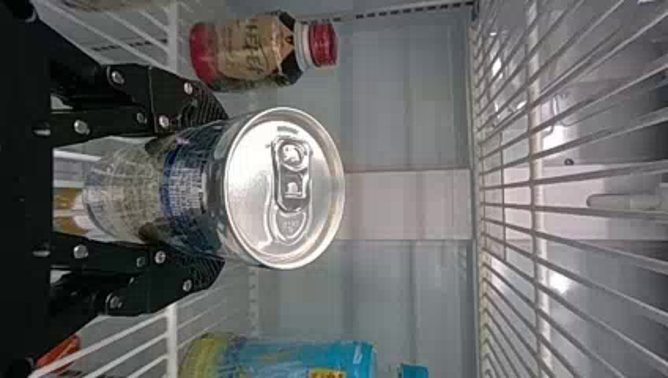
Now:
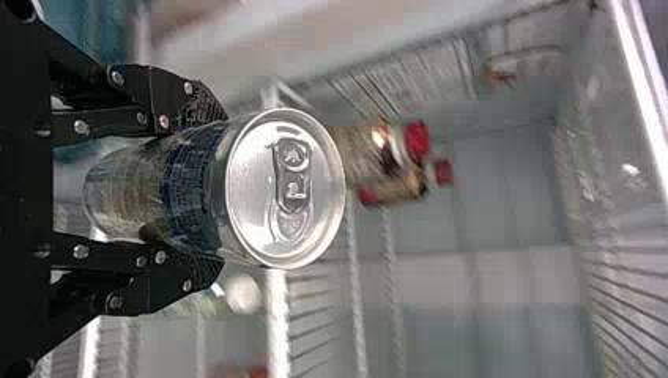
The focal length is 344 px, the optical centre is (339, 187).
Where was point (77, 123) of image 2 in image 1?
on the gripper
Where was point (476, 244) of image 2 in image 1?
[363, 166]
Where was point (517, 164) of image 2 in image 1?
[423, 68]
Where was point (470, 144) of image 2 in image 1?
[370, 36]
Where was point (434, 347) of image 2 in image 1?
[300, 288]
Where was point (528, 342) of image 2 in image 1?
[407, 281]
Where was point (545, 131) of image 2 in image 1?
[461, 28]
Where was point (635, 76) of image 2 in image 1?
out of view
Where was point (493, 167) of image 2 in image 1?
[395, 70]
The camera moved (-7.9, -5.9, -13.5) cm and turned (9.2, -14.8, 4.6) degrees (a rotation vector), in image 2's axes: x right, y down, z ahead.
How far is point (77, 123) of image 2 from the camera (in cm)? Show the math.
In image 1: it moves with the camera, so can't triangulate
Depth by eye ≈ 10.0 cm
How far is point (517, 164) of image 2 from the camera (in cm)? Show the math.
In image 1: (423, 68)
Lens distortion: small
Corrected for the turn = (423, 68) rotated by (-9.2, 14.8, -4.6) degrees = (511, 109)
Shift in y = 109 - 164 = -55 px
Pixels from centre = 109 - 187 = -78 px
Depth = (focal length * move down - pixels from centre * move ahead) / shift = (344 * (-5.9) - (-78) * (-13.5)) / (-55) = (-2029.6 - 1053) / (-55) = -3082.6 / (-55) = 56.0 cm
